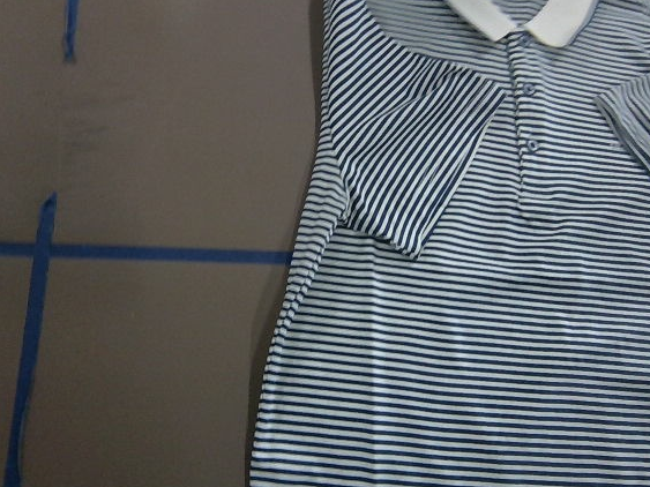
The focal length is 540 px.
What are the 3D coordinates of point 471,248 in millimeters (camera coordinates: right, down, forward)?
(112, 4, 414)

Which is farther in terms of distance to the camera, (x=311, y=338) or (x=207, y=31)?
(x=207, y=31)

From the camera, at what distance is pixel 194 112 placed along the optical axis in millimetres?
397

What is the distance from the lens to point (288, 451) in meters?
0.351

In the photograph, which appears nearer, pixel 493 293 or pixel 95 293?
pixel 95 293

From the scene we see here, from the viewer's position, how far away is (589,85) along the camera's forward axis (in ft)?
1.575

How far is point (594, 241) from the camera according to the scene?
43.4cm

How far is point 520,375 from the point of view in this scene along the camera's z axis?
1.299 feet

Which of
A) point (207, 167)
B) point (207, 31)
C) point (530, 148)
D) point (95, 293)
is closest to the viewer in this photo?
point (95, 293)

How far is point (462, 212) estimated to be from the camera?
41.9cm

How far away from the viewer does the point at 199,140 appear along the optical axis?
0.392 meters

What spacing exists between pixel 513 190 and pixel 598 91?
5.55 inches

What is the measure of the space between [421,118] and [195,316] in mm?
232

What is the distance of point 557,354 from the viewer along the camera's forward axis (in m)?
0.404

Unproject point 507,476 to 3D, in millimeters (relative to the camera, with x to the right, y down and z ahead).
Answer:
(127, 162, 377)

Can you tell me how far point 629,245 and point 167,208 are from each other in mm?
364

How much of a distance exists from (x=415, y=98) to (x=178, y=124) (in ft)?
0.613

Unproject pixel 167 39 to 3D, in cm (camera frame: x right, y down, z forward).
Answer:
(-12.0, -15.6, 40.7)

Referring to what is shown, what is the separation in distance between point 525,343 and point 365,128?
201 millimetres

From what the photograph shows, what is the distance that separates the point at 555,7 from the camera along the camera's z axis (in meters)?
0.485

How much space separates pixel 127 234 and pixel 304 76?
0.183m

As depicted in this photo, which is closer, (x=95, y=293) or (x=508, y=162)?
(x=95, y=293)

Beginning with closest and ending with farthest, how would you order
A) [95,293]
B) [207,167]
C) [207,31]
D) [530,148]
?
[95,293], [207,167], [207,31], [530,148]
